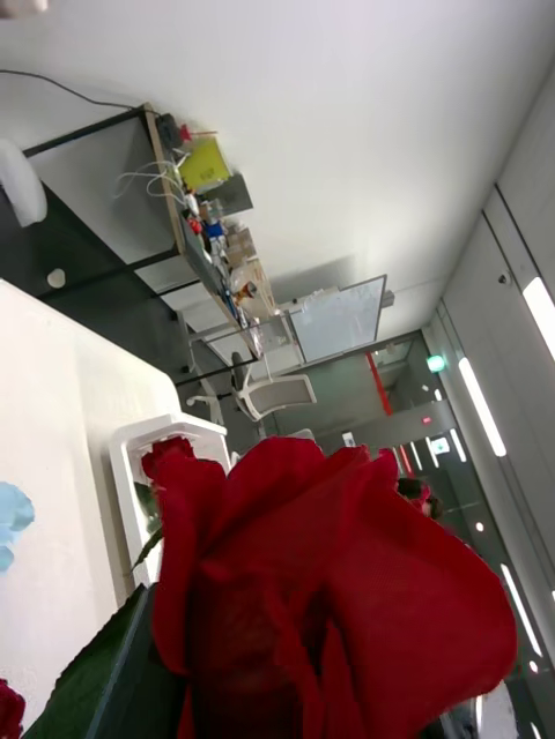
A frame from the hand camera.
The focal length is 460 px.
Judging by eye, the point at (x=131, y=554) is 58cm from the camera.
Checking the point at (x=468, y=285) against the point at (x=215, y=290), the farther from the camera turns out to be the point at (x=468, y=285).
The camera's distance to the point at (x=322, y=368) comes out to 567cm.
